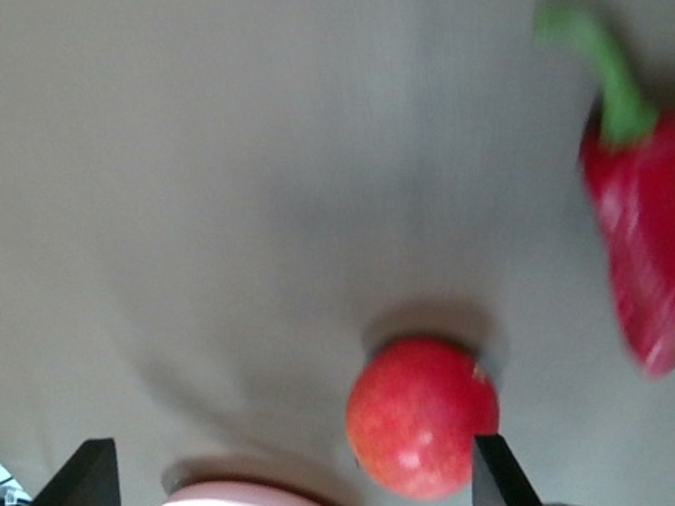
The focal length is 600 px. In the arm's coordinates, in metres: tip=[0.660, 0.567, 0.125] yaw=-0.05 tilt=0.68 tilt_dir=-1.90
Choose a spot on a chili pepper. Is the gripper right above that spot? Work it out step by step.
Chili pepper: at (647, 159)
Going straight down, the gripper lands at: (368, 171)
Gap right in the image ≈ 0.093 m
Gap up in the image ≈ 0.040 m
Image right, in the arm's axes = (cos(yaw), sin(yaw)) = (cos(-0.05), sin(-0.05)) = (0.999, -0.050)
Image up, in the arm's axes = (-sin(yaw), cos(yaw)) = (0.050, 0.999)
Move = gap right × image right + gap up × image up = 0.093 × (0.999, -0.050) + 0.040 × (0.050, 0.999) = (0.095, 0.035) m
Goal = tip + move = (0.660, 0.567) + (0.095, 0.035) = (0.755, 0.602) m
Distance to move = √(0.095² + 0.035²) = 0.101 m
Lined up (within 0.02 m)? 0.101 ≥ 0.02, so no
